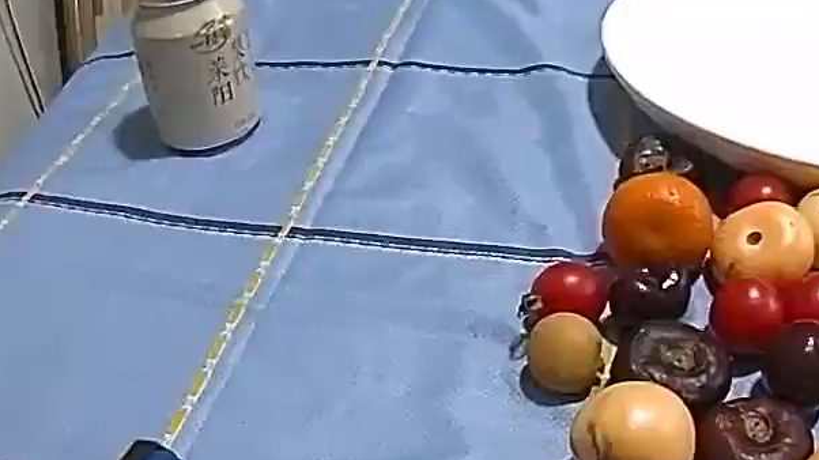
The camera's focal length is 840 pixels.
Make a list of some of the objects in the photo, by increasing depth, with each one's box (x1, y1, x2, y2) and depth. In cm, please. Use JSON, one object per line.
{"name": "beige round fruit", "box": [526, 312, 612, 396], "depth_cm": 30.0}
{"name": "red cherry tomato", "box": [707, 279, 788, 354], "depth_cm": 30.8}
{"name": "red cherry tomato", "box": [528, 260, 611, 320], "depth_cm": 32.0}
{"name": "beige round fruit", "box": [712, 201, 815, 284], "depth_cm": 33.2}

